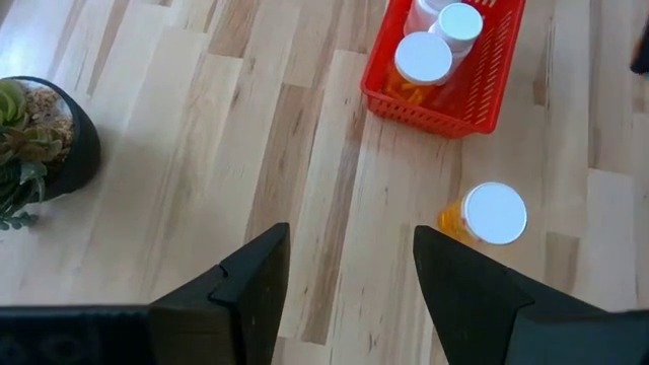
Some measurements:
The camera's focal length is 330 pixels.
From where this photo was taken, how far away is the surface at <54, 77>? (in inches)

12.6 inches, roughly.

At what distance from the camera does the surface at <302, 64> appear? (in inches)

Around 13.0 inches.

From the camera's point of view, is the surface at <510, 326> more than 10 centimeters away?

No.

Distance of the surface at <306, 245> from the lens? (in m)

I'd say 0.290 meters.

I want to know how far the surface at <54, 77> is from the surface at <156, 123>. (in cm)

Best guess: 11.6 centimeters.

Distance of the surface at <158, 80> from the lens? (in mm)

323 millimeters or so.

